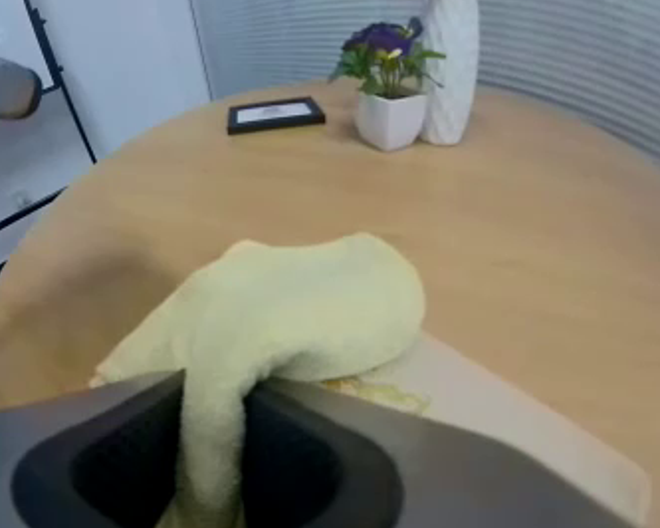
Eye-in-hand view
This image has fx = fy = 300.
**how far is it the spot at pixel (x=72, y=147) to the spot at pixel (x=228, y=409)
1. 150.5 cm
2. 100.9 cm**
1.

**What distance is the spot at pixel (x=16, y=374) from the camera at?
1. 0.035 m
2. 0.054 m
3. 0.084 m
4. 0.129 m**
4.

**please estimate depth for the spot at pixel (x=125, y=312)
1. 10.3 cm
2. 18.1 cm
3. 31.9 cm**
2.

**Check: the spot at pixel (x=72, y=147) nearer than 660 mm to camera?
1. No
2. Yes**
1.

